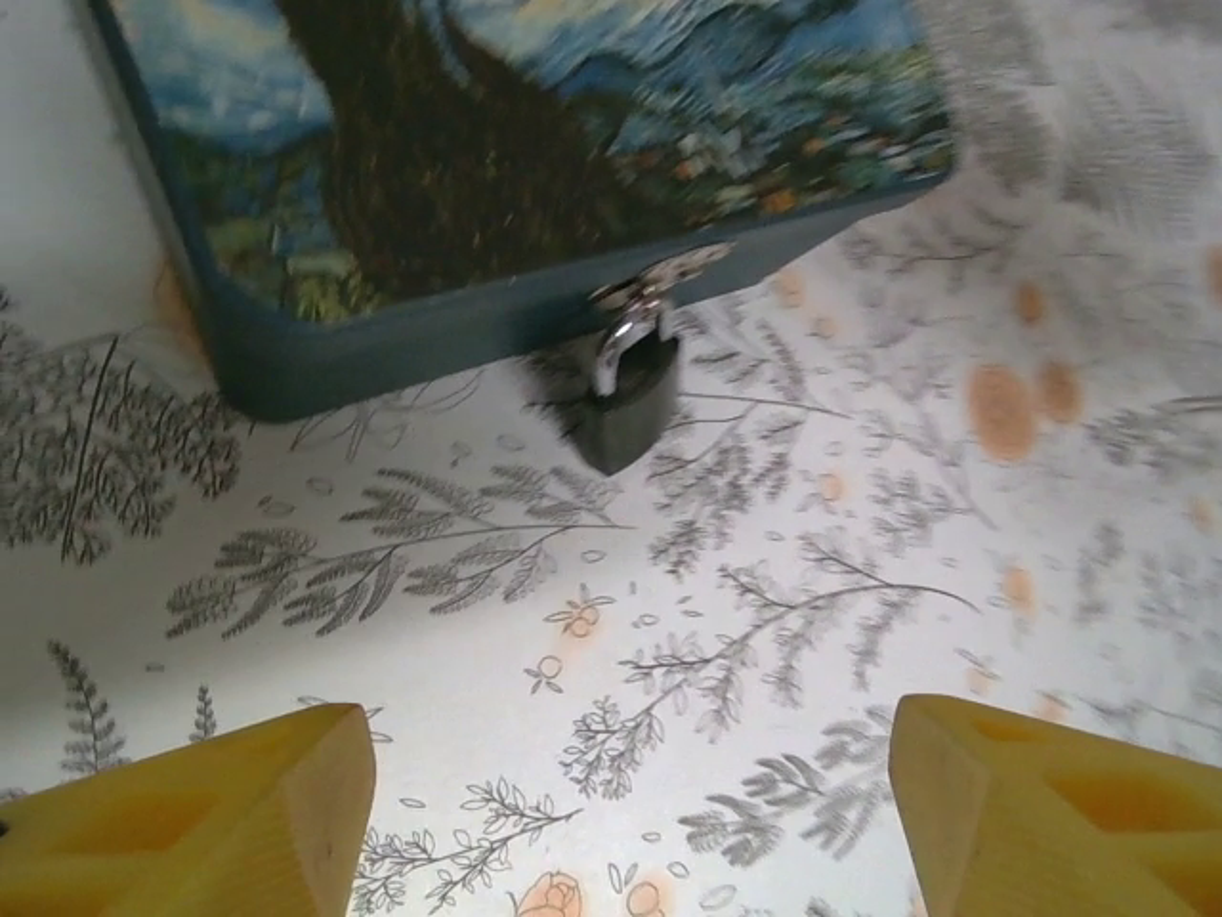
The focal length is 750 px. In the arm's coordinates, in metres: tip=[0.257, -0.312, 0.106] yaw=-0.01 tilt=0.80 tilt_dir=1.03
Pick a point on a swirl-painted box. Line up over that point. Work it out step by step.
Swirl-painted box: pixel (478, 153)
Where the gripper would land: (446, 683)
Gap right in the image ≈ -0.017 m (as if seen from straight overhead; perspective puts the point's pixel right of the landing spot)
Gap up in the image ≈ 0.088 m
Image right, in the arm's axes = (cos(yaw), sin(yaw)) = (cos(-0.01), sin(-0.01)) = (1.000, -0.010)
Image up, in the arm's axes = (-sin(yaw), cos(yaw)) = (0.010, 1.000)
Move = gap right · image right + gap up · image up = -0.017 · (1.000, -0.010) + 0.088 · (0.010, 1.000) = (-0.016, 0.088) m
New position = tip + move = (0.257, -0.312) + (-0.016, 0.088) = (0.241, -0.224) m
Distance to move = √((-0.016)² + 0.088²) = 0.089 m
Already lined up (within 0.02 m)? 0.089 ≥ 0.02, so no
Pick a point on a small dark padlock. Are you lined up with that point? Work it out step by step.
Small dark padlock: pixel (621, 396)
Where the gripper would land: (446, 683)
Gap right in the image ≈ 0.032 m
Gap up in the image ≈ 0.065 m
Image right, in the arm's axes = (cos(yaw), sin(yaw)) = (cos(-0.01), sin(-0.01)) = (1.000, -0.010)
Image up, in the arm's axes = (-sin(yaw), cos(yaw)) = (0.010, 1.000)
Move = gap right · image right + gap up · image up = 0.032 · (1.000, -0.010) + 0.065 · (0.010, 1.000) = (0.033, 0.065) m
New position = tip + move = (0.257, -0.312) + (0.033, 0.065) = (0.290, -0.247) m
Distance to move = √(0.033² + 0.065²) = 0.073 m
Lined up (within 0.02 m)? 0.073 ≥ 0.02, so no
